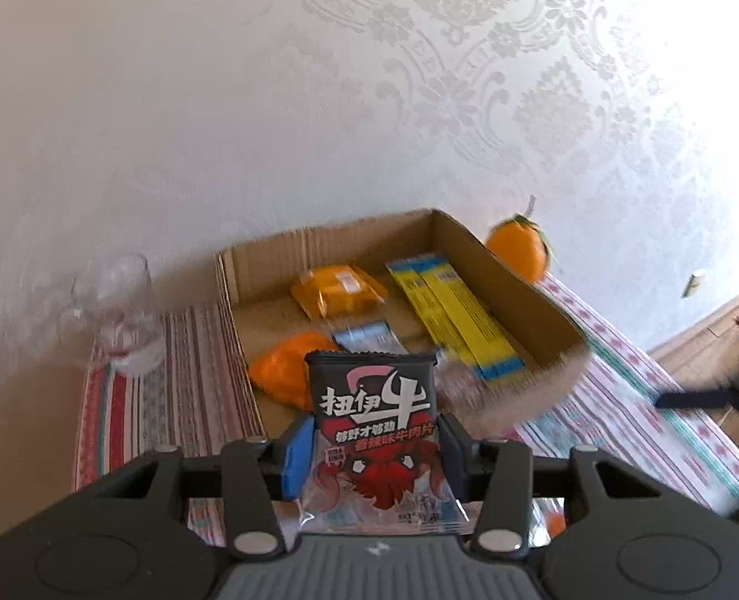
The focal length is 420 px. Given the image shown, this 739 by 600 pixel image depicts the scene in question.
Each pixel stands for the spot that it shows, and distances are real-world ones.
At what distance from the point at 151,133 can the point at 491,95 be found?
37.1cm

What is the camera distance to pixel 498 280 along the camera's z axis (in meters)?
0.388

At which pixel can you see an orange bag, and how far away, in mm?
(283,374), 320 mm

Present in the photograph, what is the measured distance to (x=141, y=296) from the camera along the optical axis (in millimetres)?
344

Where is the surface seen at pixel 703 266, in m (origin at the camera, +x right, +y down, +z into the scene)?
(1.043, -0.121, 0.991)

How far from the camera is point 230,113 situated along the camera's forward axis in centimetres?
34.2

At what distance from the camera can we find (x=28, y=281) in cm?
32.4

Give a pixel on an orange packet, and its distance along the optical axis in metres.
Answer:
[338, 288], 0.392 metres

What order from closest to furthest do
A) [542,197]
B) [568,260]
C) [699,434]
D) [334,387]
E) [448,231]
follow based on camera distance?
[334,387]
[699,434]
[448,231]
[542,197]
[568,260]

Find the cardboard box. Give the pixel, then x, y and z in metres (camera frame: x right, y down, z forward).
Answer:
(504, 278), at (0.128, -0.022, 0.379)

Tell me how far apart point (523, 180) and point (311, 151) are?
0.296 metres

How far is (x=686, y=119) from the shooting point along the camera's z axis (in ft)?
1.969

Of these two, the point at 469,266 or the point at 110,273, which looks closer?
the point at 110,273

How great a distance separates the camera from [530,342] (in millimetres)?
358

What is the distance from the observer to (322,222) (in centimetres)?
44.2

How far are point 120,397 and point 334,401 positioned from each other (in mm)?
299

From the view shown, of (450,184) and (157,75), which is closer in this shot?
(157,75)

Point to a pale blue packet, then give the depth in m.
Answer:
[366,335], 0.355 m

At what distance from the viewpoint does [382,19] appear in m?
0.344

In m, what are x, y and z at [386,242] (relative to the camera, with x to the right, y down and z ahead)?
(0.018, -0.063, 0.458)

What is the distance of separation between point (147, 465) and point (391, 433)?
75 millimetres
